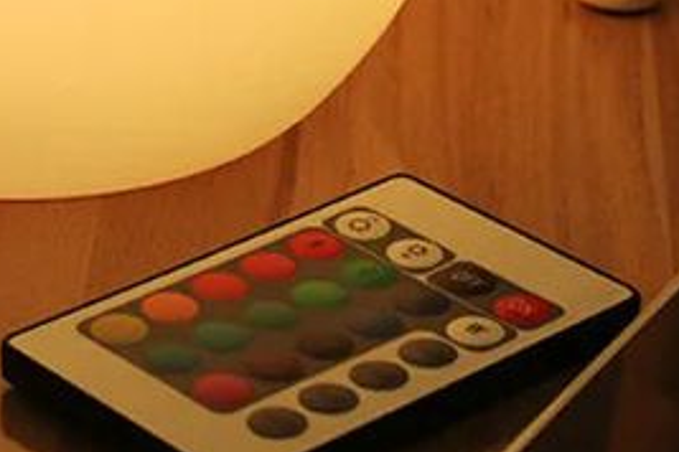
In this image, the depth of the remote control near <319, 339> is roughly sixty-two centimetres.
In this image, the depth of point <247, 262> is roughly sixty-four centimetres.
In this image, the depth of point <481, 163> is roughly sixty-nine centimetres.
In this image, the depth of point <601, 100> is roughly seventy-one centimetres.
In this image, the depth of point <474, 1> is roughly seventy-five centimetres.
